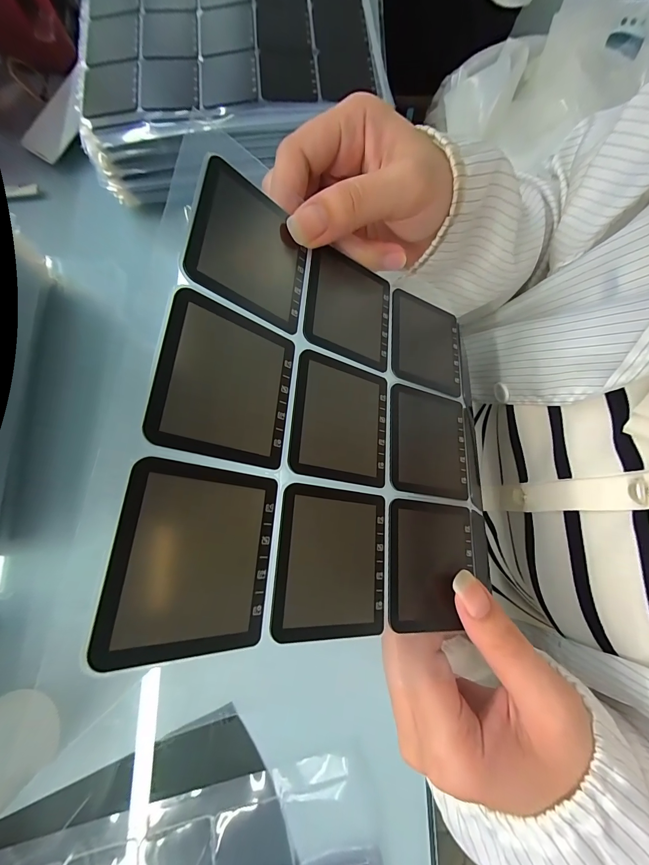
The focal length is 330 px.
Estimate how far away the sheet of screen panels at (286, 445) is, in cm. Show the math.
Endpoints: (215, 153), (215, 653)
True size ≈ 22.4 cm
Size in the image = 653 - 153 = 500 px
Distance from the camera = focal length * true size / size in the image = 330 * 22.4 / 500 = 14.8 cm
